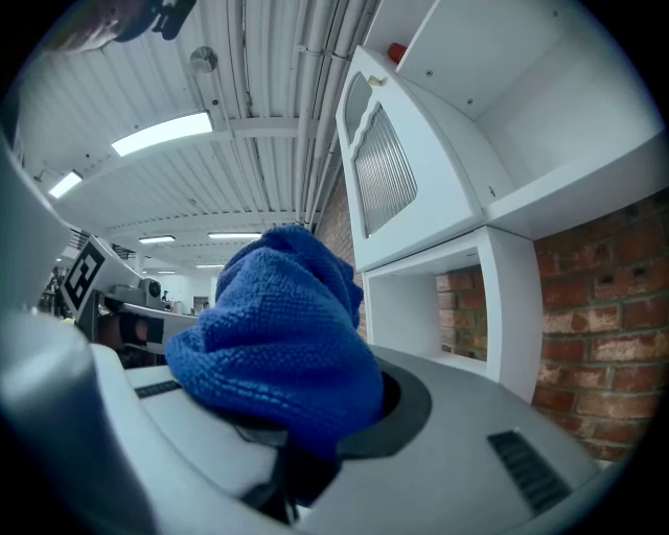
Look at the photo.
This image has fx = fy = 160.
depth at the spot at pixel <249, 144>: 1.47 meters
the spot at pixel <290, 145> camera range: 1.64 meters
the spot at pixel <215, 230> behind the spot at pixel <315, 195> (depth): 0.92 meters
